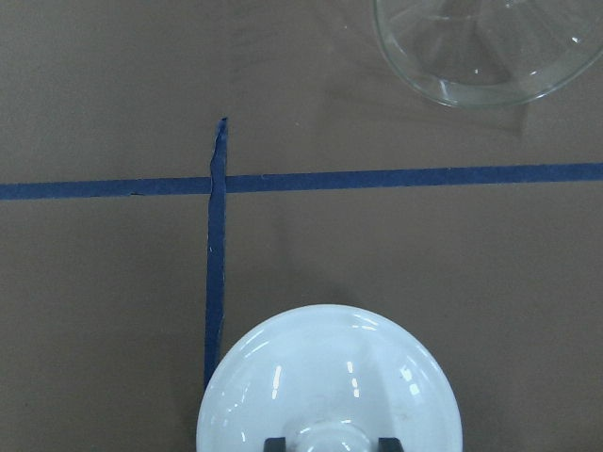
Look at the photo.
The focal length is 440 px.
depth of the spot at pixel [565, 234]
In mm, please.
227 millimeters or so.

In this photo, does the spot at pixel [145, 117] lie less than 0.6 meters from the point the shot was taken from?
Yes

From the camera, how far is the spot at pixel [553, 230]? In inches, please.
The spot at pixel [553, 230] sits about 9.0 inches away.

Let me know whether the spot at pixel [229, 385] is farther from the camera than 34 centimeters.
No

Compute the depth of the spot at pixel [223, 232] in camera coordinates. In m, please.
The spot at pixel [223, 232] sits about 0.241 meters away.

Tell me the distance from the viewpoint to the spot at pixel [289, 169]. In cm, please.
24.5 centimeters.

